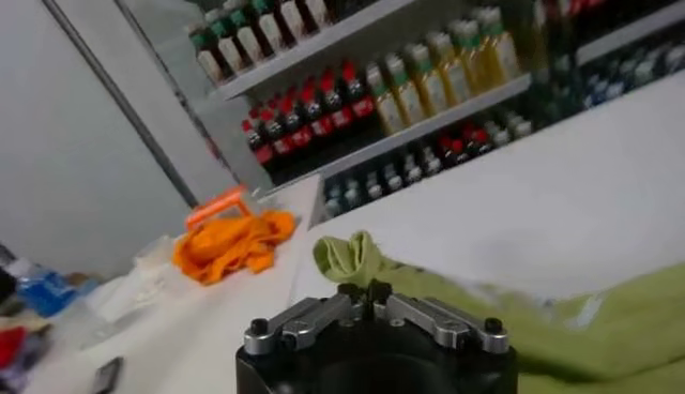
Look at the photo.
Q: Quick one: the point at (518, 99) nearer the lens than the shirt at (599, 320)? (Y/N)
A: N
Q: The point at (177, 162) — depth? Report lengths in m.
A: From where the picture was taken, the point at (177, 162) is about 1.65 meters away.
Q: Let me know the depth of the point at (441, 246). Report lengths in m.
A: The distance from the camera to the point at (441, 246) is 0.46 meters.
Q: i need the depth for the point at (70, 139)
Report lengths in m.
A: The depth of the point at (70, 139) is 1.57 meters.
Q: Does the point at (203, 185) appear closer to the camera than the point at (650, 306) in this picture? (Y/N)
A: N
